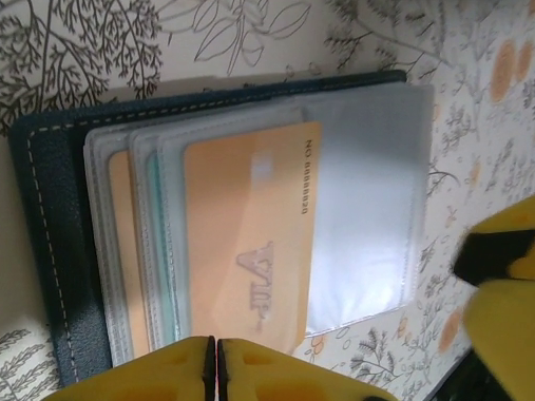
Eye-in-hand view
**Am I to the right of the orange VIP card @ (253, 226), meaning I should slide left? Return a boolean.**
false

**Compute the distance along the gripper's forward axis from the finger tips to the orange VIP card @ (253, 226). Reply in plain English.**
It's 0.038 m.

